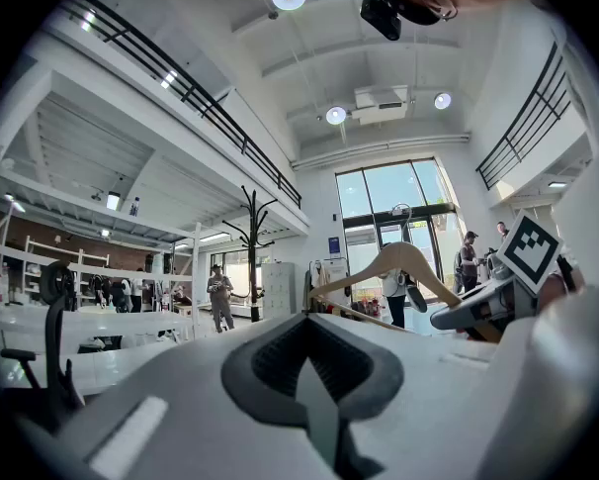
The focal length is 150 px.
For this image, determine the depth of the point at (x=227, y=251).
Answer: Around 5.17 m
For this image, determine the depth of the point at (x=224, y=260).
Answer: Around 5.23 m
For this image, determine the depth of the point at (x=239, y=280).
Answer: Around 4.87 m
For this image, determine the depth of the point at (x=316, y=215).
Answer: Around 4.27 m
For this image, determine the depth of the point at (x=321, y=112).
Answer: Around 3.41 m
